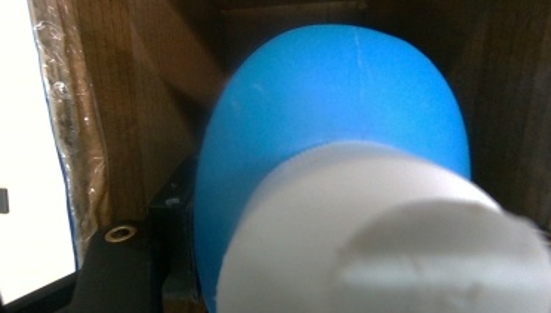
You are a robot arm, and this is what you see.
Input: Where along the depth axis is point <9, 51>, counting from the camera?
A: 5.6 cm
B: 23.2 cm
C: 47.5 cm
D: 11.4 cm
Output: B
Input: Where along the depth axis is point <545, 27>, counting from the camera?
A: 12.1 cm
B: 7.0 cm
Output: B
Input: Where along the depth axis is point <474, 76>, counting from the camera?
A: 17.2 cm
B: 4.4 cm
C: 8.7 cm
D: 34.1 cm
Output: C
Input: Where along the depth axis is point <18, 46>, counting from the camera?
A: 23.1 cm
B: 42.4 cm
Output: A
Input: Where along the depth axis is point <470, 126>, counting from the camera?
A: 15.0 cm
B: 25.4 cm
C: 8.9 cm
Output: C
Input: Where along the depth axis is point <485, 77>, counting from the camera?
A: 17.4 cm
B: 8.8 cm
Output: B
